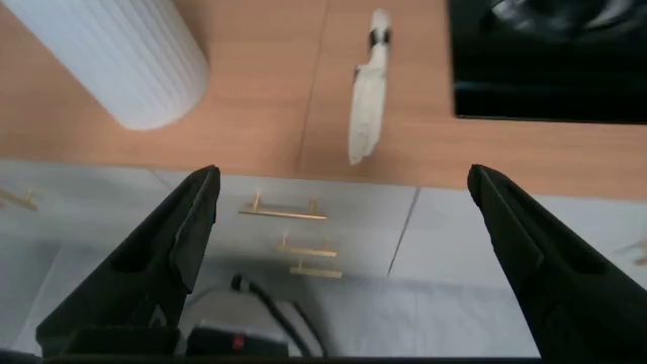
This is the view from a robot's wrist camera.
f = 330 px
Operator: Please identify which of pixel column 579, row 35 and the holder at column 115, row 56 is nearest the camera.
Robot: The holder at column 115, row 56.
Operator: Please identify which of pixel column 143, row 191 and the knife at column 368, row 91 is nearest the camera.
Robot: The knife at column 368, row 91.
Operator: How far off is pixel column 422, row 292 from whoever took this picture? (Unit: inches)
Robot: 41.7 in.
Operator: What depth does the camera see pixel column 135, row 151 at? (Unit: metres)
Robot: 0.448 m.
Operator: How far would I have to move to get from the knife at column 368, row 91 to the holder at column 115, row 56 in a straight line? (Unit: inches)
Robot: 11.5 in.
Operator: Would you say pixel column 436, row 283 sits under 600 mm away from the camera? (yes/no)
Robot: No.
